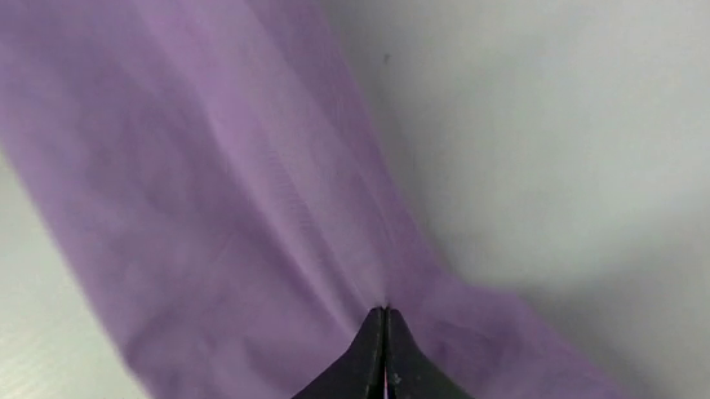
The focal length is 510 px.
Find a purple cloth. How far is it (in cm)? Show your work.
Pixel: (169, 97)
Endpoints: (108, 329), (371, 127)
Apparent size = √((371 - 108)² + (329 - 127)²) = 332 px
Real size ≈ 13.5 cm
Distance from the camera = focal length · real size / apparent size = 510 · 13.5 / 332 = 20.7 cm
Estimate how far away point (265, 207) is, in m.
0.193
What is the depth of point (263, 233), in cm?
19.5
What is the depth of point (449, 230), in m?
0.196
